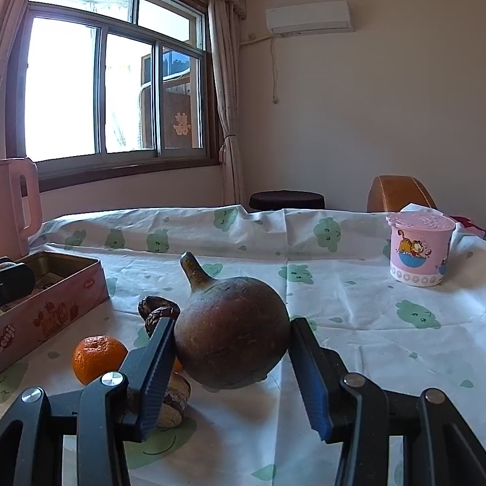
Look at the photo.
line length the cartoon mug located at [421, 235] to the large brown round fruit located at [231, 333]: 31.7 cm
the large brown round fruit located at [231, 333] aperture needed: 4.3 cm
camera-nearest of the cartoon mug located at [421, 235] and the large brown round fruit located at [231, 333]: the large brown round fruit
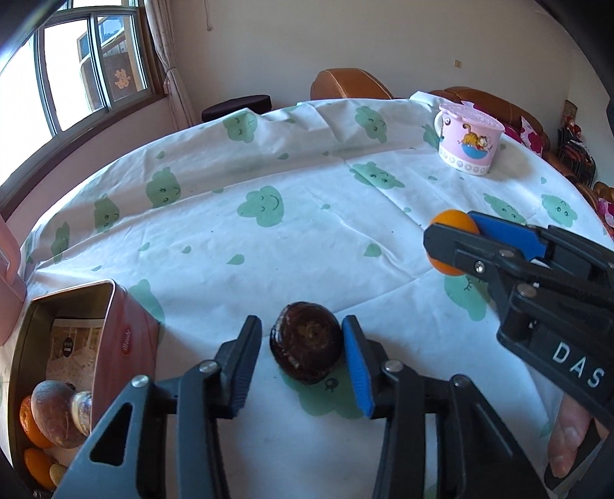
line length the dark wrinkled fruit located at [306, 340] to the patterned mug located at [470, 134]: 31.0 cm
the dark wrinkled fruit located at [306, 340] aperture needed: 3.5 cm
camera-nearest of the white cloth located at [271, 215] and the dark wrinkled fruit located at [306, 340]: the dark wrinkled fruit
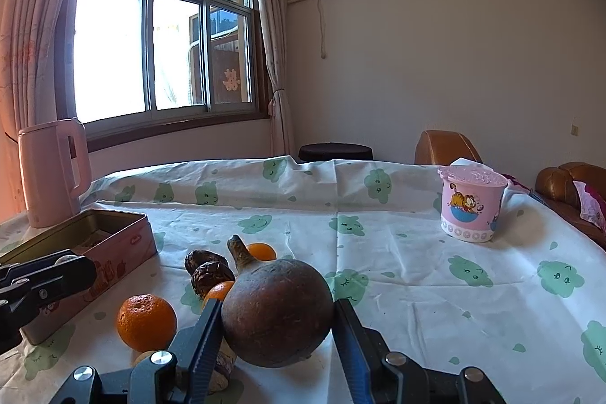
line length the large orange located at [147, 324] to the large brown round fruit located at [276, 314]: 11.8 cm
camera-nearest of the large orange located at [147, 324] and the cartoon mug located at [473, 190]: the large orange
